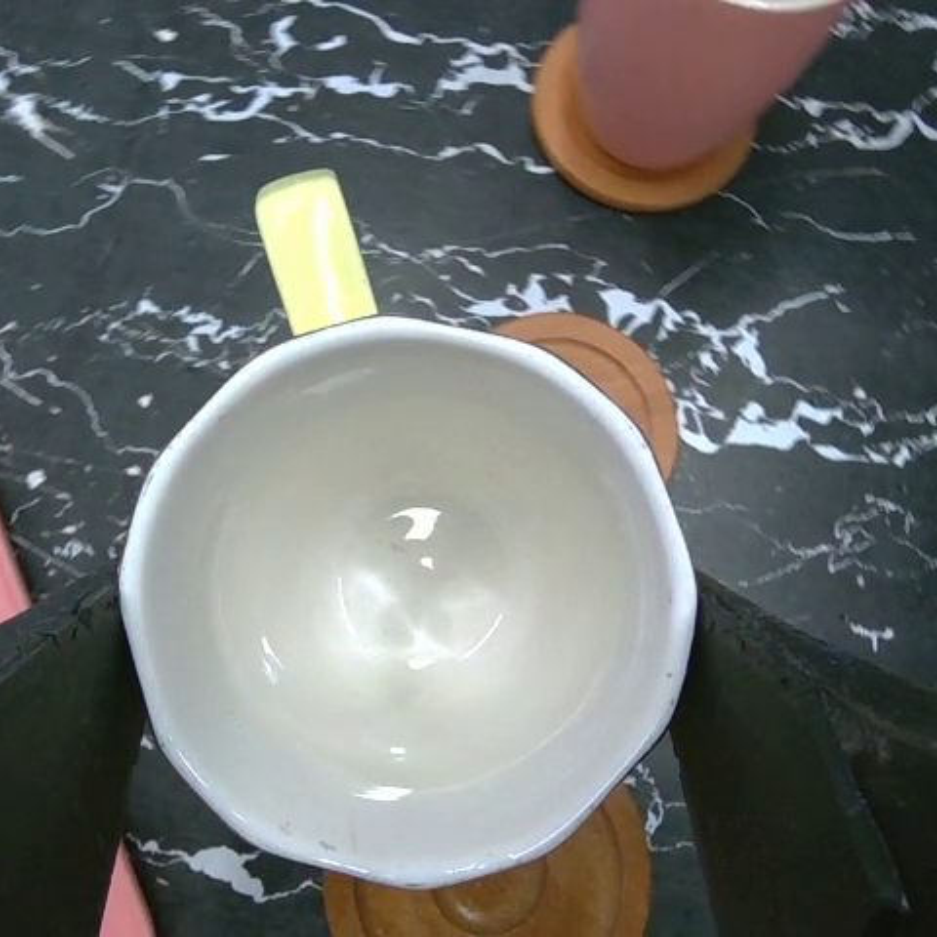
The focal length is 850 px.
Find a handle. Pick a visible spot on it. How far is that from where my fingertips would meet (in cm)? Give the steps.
Where the fingertips would meet: pixel (408, 577), depth ~ 14.9 cm
Handle: pixel (307, 233), depth ~ 32.4 cm
Ahead = object depth - fingertip depth = 32.4 - 14.9 = 17.5 cm
Right of the fingertips ~ -4.2 cm
Down from the fingertips ~ -11.1 cm
Straight-line distance = sqrt(ahead**2 + right**2 + down**2) = sqrt(17.5**2 + (-4.2)**2 + (-11.1)**2) = 21.1 cm
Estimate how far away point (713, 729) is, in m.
0.117
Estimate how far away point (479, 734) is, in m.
0.131
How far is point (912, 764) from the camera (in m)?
0.071
